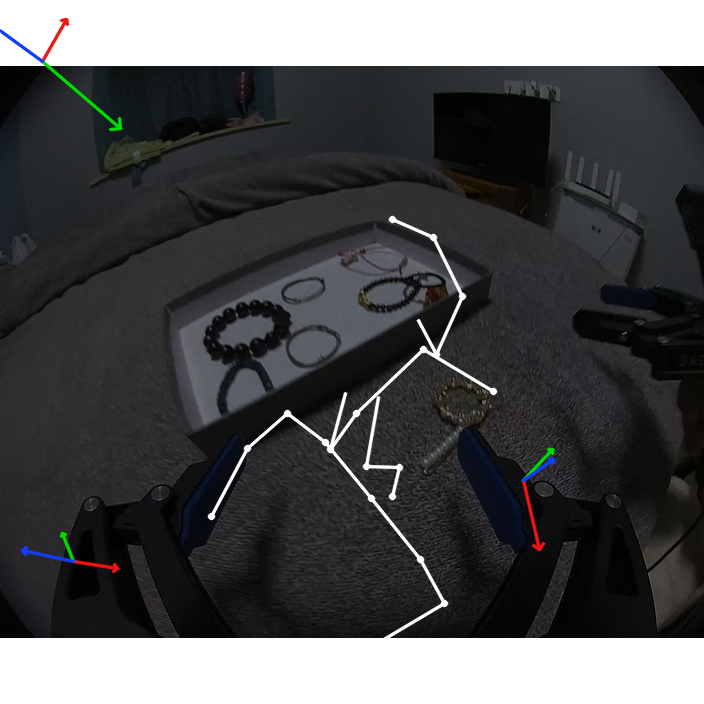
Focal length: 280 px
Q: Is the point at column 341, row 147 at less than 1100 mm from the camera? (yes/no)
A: No
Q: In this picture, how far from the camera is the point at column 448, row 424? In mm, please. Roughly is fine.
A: 173 mm
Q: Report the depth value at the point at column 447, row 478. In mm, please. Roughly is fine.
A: 148 mm
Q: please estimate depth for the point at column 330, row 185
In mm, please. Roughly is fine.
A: 666 mm
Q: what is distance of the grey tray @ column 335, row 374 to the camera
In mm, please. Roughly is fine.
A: 183 mm
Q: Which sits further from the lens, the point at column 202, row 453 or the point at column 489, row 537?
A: The point at column 202, row 453
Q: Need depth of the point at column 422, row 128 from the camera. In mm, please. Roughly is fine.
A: 1513 mm
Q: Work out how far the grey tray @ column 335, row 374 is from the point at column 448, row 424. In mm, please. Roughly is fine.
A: 82 mm
